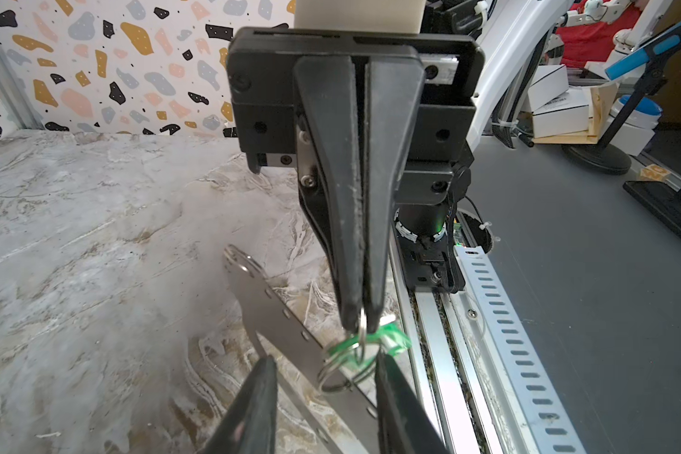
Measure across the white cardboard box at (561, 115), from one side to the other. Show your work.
Real span ~ 7.6 cm
Opposite edges: (558, 95), (564, 133)
Span in the image = sqrt((564 - 558)**2 + (133 - 95)**2) = 38 px
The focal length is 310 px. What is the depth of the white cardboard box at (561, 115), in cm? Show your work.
Depth = focal length * real span / span in the image = 310 * 7.6 / 38 = 62.0 cm
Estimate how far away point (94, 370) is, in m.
0.29
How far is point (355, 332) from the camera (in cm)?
8.6
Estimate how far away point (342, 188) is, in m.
0.09
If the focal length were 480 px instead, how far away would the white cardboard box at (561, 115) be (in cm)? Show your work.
Depth = focal length * real span / span in the image = 480 * 7.6 / 38 = 96.0 cm
